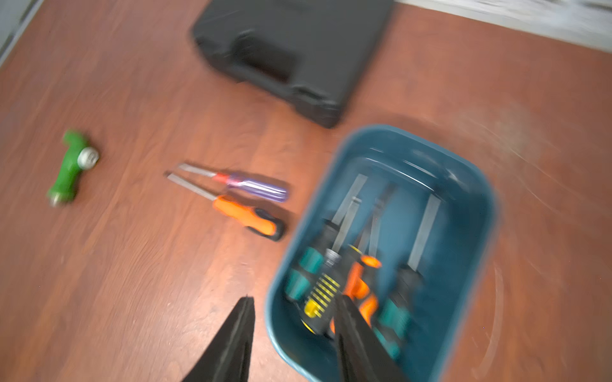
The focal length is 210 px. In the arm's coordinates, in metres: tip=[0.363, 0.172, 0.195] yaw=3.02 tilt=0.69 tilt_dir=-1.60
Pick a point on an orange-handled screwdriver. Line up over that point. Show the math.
Orange-handled screwdriver: pixel (253, 218)
Where the gripper would land: (309, 268)
Offset right in the image ≈ -0.068 m
Offset up in the image ≈ 0.053 m
Image right, in the arm's axes = (cos(yaw), sin(yaw)) = (cos(3.02), sin(3.02)) = (-0.993, 0.121)
Image up, in the arm's axes = (-sin(yaw), cos(yaw)) = (-0.121, -0.993)
Move = offset right · image right + offset up · image up = -0.068 · (-0.993, 0.121) + 0.053 · (-0.121, -0.993) = (0.061, -0.061) m
Target = tip + move = (0.363, 0.172) + (0.061, -0.061) = (0.424, 0.111) m
Length of the move = √(0.061² + (-0.061)²) = 0.086 m
Lined up already (within 0.02 m)? 0.086 ≥ 0.02, so no
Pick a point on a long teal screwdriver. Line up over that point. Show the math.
Long teal screwdriver: pixel (389, 327)
Where the gripper would land: (309, 268)
Offset right in the image ≈ 0.085 m
Offset up in the image ≈ -0.053 m
Image right, in the arm's axes = (cos(yaw), sin(yaw)) = (cos(3.02), sin(3.02)) = (-0.993, 0.121)
Image up, in the arm's axes = (-sin(yaw), cos(yaw)) = (-0.121, -0.993)
Move = offset right · image right + offset up · image up = 0.085 · (-0.993, 0.121) + (-0.053) · (-0.121, -0.993) = (-0.078, 0.063) m
Target = tip + move = (0.363, 0.172) + (-0.078, 0.063) = (0.285, 0.235) m
Length of the move = √((-0.078)² + 0.063²) = 0.100 m
Lined up already (within 0.02 m)? 0.100 ≥ 0.02, so no
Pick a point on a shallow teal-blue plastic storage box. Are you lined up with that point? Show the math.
Shallow teal-blue plastic storage box: pixel (383, 153)
Where the gripper would land: (309, 268)
Offset right in the image ≈ 0.095 m
Offset up in the image ≈ 0.131 m
Image right, in the arm's axes = (cos(yaw), sin(yaw)) = (cos(3.02), sin(3.02)) = (-0.993, 0.121)
Image up, in the arm's axes = (-sin(yaw), cos(yaw)) = (-0.121, -0.993)
Move = offset right · image right + offset up · image up = 0.095 · (-0.993, 0.121) + 0.131 · (-0.121, -0.993) = (-0.110, -0.119) m
Target = tip + move = (0.363, 0.172) + (-0.110, -0.119) = (0.253, 0.053) m
Length of the move = √((-0.110)² + (-0.119)²) = 0.162 m
Lined up (within 0.02 m)? 0.162 ≥ 0.02, so no
